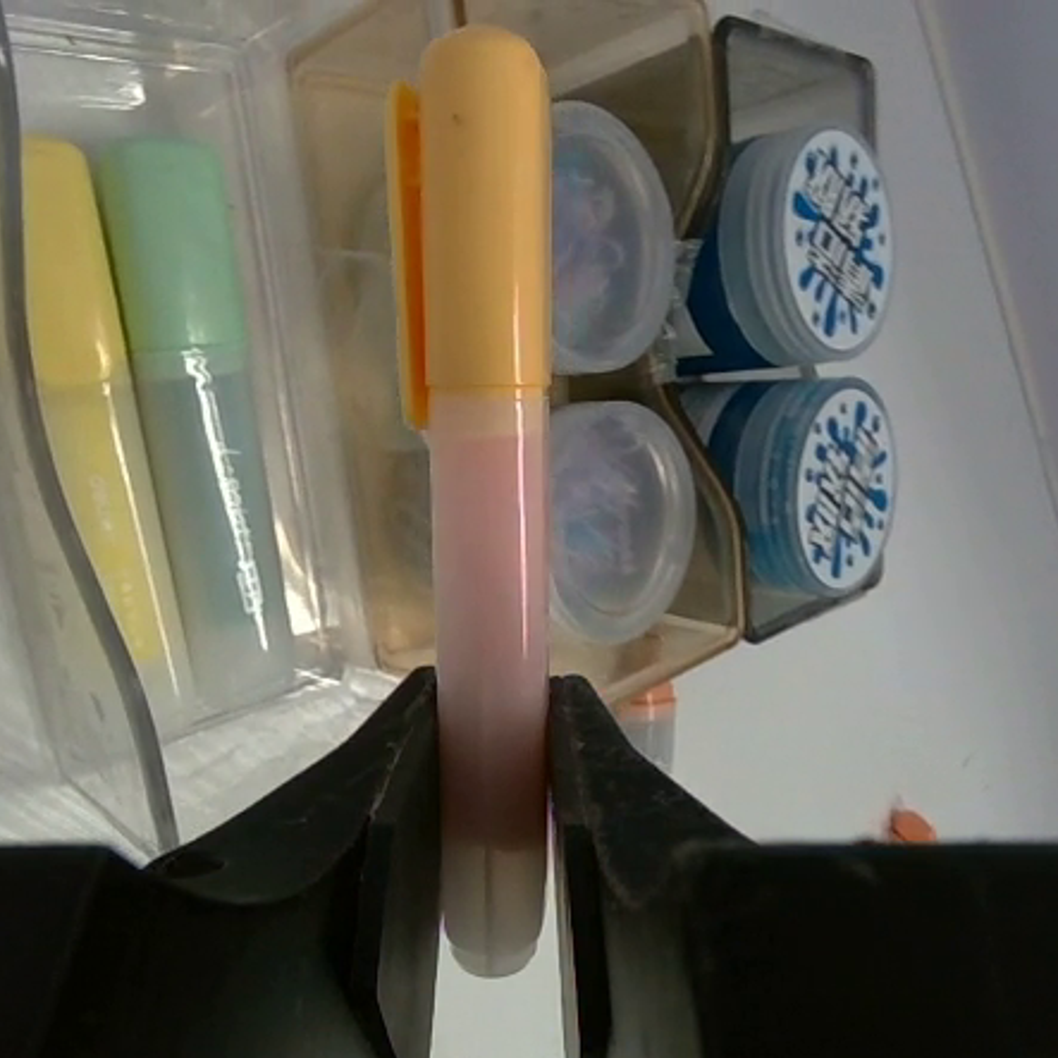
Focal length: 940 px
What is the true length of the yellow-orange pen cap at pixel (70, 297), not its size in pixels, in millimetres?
43 mm
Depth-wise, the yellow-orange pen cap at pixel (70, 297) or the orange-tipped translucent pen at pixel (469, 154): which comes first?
the orange-tipped translucent pen
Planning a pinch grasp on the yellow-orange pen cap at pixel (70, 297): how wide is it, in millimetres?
13 mm
